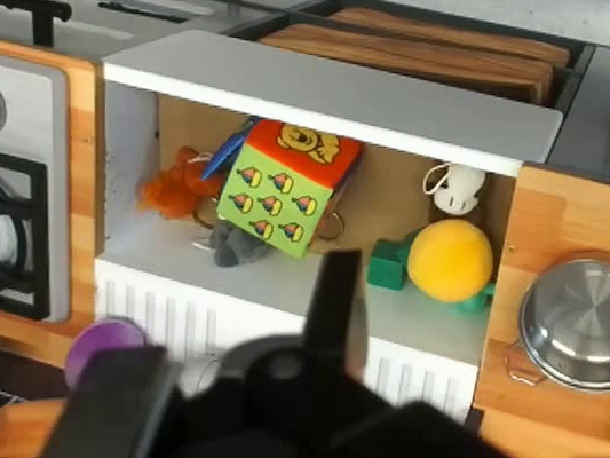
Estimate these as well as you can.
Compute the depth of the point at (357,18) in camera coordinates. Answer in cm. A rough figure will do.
103cm
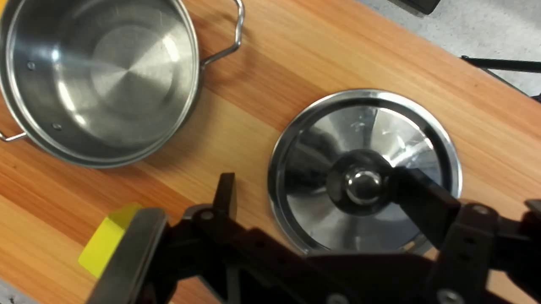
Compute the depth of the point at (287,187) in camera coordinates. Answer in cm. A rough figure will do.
17cm
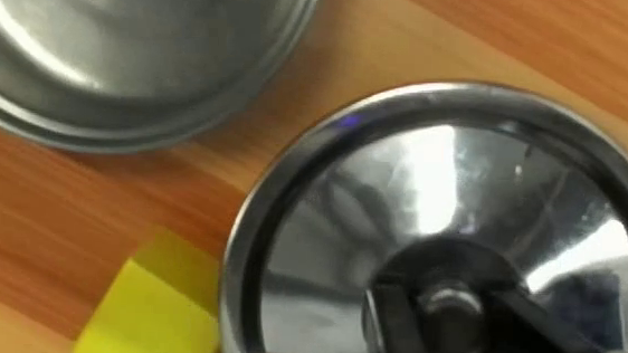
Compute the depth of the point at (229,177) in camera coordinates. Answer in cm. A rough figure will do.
21cm
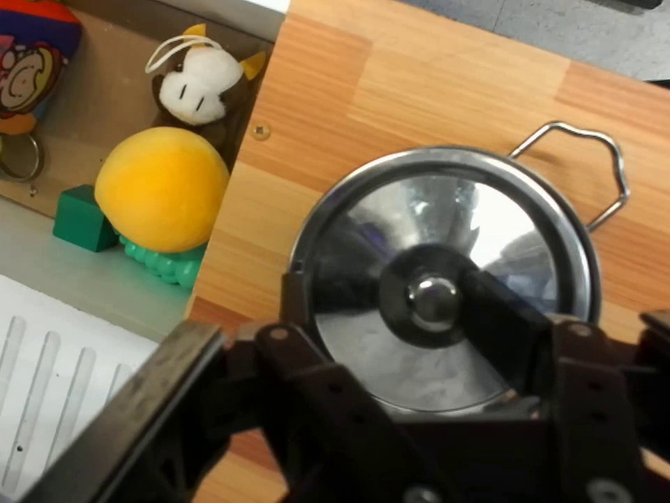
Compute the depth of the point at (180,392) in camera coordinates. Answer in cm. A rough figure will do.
9cm
